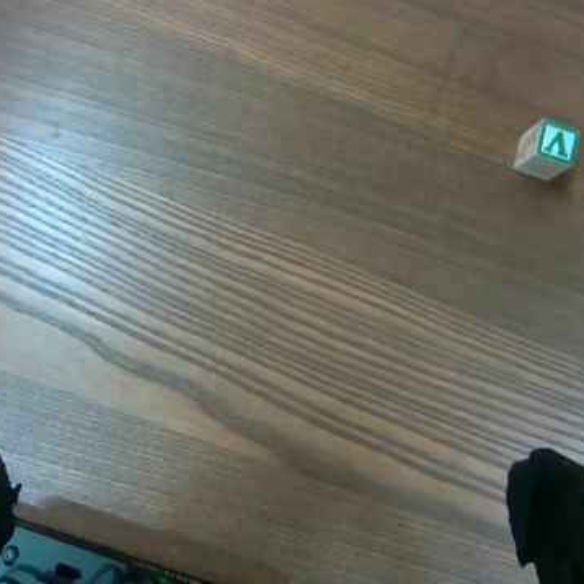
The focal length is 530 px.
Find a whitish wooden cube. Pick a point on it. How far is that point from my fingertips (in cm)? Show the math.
Where the fingertips would meet: pixel (264, 479), depth ≈ 9.5 cm
Whitish wooden cube: pixel (548, 146), depth ≈ 37.2 cm
Ahead = object depth - fingertip depth = 37.2 - 9.5 = 27.7 cm
Right of the fingertips ≈ 19.9 cm
Down from the fingertips ≈ -13.7 cm
Straight-line distance = sqrt(ahead^2 + right^2 + down^2) = sqrt(27.7^2 + 19.9^2 + (-13.7)^2) = 36.8 cm
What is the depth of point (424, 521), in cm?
36.1
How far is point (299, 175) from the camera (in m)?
0.393
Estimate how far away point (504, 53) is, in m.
0.425
